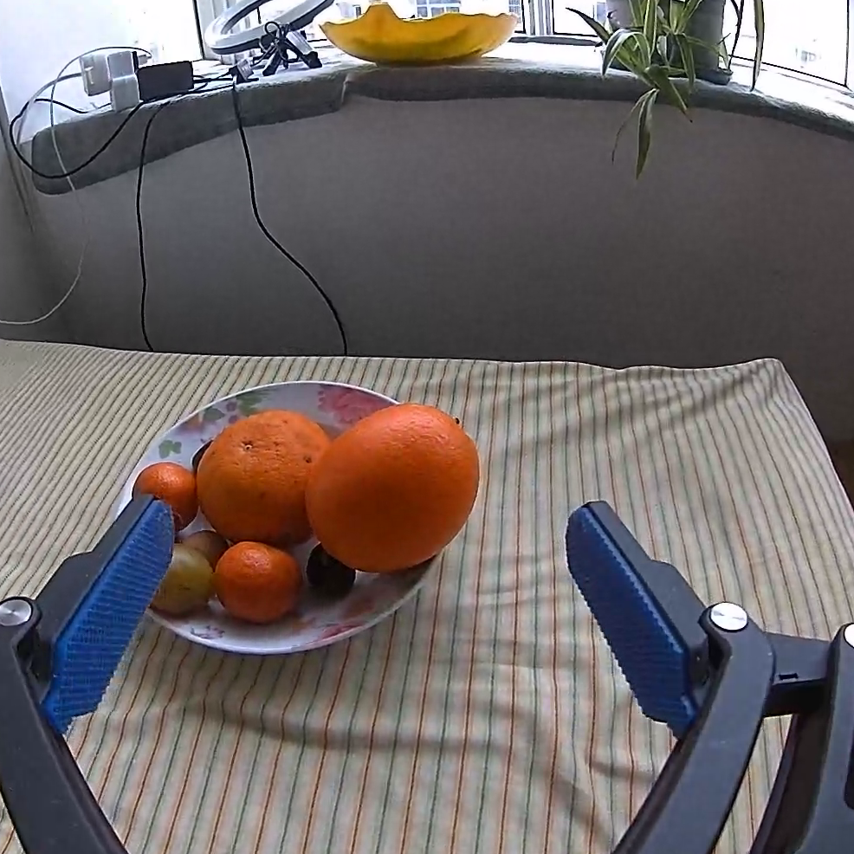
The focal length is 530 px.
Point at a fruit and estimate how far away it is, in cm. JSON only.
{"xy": [392, 489], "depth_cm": 19.5}
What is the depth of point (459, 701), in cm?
18.9
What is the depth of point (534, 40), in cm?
98.9
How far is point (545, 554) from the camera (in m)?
0.248
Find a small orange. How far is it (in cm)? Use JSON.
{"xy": [257, 583], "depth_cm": 20.3}
